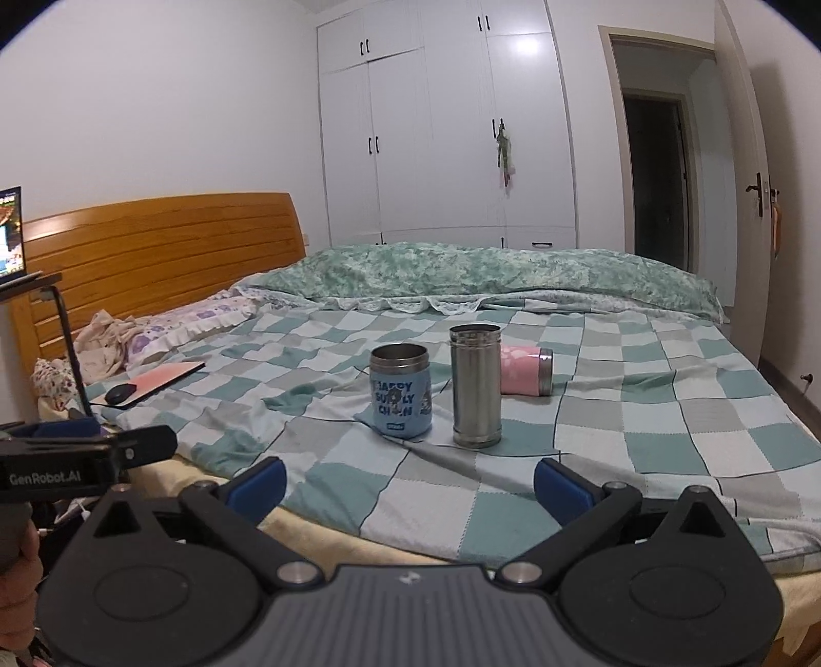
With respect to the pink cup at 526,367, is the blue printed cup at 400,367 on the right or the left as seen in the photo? left
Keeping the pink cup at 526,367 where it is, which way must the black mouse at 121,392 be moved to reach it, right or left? right
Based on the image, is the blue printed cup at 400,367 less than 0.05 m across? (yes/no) no
